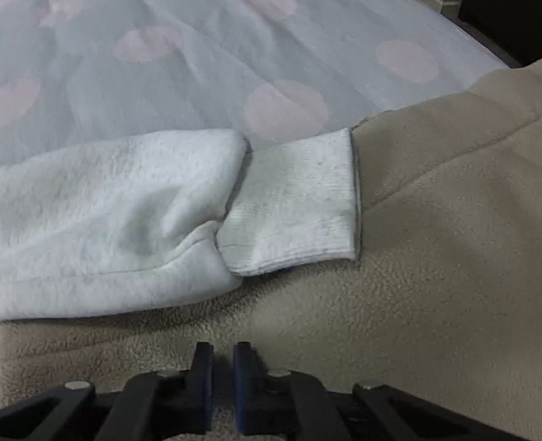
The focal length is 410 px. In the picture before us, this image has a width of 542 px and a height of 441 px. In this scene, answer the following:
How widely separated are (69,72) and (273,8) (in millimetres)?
239

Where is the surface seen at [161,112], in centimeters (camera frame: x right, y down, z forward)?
(-8.9, -9.2, 33.4)

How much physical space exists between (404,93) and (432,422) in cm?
33.8

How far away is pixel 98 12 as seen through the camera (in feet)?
1.470

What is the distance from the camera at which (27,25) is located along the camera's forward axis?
0.444 metres

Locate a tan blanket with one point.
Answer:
[485,243]

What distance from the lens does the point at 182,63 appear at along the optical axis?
1.232ft

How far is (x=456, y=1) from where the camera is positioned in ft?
4.694

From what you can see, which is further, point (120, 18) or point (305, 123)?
point (120, 18)

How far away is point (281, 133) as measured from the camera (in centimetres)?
32.0

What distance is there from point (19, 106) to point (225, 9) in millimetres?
251

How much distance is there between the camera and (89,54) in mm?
390

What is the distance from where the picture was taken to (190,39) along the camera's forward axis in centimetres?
40.1

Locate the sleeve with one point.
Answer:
[54,226]

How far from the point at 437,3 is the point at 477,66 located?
4.453ft

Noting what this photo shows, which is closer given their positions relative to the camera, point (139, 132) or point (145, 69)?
point (139, 132)

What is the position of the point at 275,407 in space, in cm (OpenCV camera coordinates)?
(0.2, 4.1, 8.5)

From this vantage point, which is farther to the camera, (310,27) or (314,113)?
(310,27)

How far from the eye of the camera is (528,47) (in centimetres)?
120.7
